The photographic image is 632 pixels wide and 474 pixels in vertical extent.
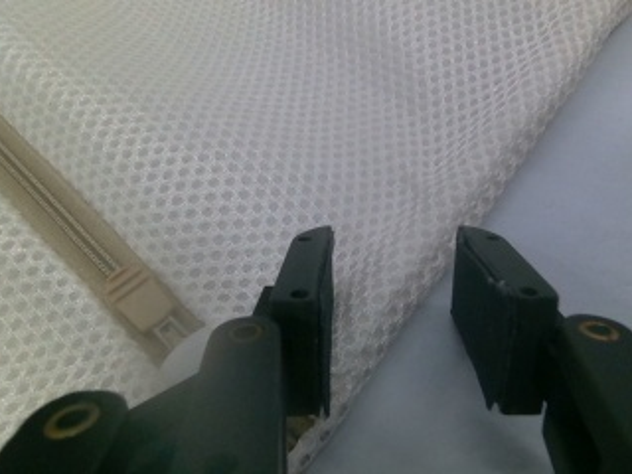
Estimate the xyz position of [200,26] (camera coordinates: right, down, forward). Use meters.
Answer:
(-0.047, -0.087, 0.181)

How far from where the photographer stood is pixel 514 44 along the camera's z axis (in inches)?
6.00

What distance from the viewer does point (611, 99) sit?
0.445 ft

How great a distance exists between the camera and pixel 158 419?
0.206 feet

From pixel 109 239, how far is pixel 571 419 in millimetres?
114

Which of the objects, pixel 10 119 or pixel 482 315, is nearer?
pixel 482 315

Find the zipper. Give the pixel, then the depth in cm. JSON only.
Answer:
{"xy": [48, 208], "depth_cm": 12.9}

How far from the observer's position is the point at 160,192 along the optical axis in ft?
0.409

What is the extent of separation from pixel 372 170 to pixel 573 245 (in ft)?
0.207

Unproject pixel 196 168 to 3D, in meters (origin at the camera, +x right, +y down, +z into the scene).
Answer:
(-0.034, -0.020, 0.128)

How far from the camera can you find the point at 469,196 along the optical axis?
11.0 cm

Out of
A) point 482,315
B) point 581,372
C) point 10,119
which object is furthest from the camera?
point 10,119

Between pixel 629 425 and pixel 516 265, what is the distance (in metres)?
0.033

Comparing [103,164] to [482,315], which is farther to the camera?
[103,164]

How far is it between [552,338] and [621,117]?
110mm

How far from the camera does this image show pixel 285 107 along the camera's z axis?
149mm

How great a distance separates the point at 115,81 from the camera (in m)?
0.160

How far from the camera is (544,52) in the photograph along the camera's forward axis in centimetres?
14.7
